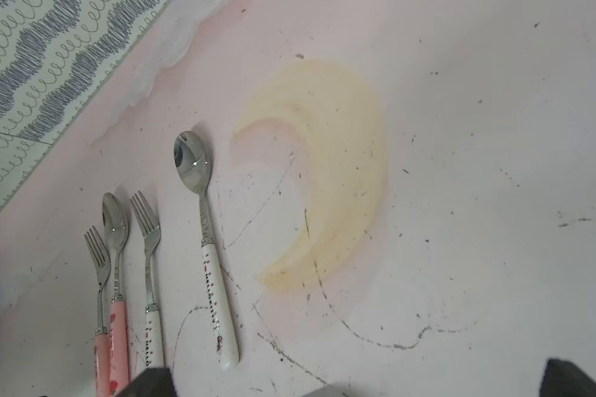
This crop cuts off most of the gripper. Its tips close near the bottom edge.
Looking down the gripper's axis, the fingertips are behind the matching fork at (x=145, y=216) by 0.243 m.
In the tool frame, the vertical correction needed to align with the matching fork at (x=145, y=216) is 0.121 m down.
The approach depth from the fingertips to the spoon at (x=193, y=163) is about 0.226 m.
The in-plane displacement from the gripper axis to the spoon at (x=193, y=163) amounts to 0.132 m to the left and 0.061 m down.
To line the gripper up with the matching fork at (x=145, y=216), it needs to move 0.193 m to the left.
